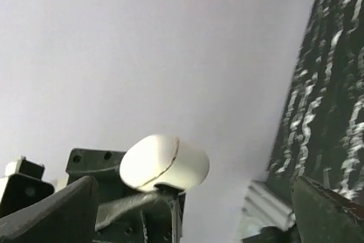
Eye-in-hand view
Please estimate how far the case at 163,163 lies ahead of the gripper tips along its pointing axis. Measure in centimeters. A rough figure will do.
3 cm
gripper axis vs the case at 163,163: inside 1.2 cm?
no
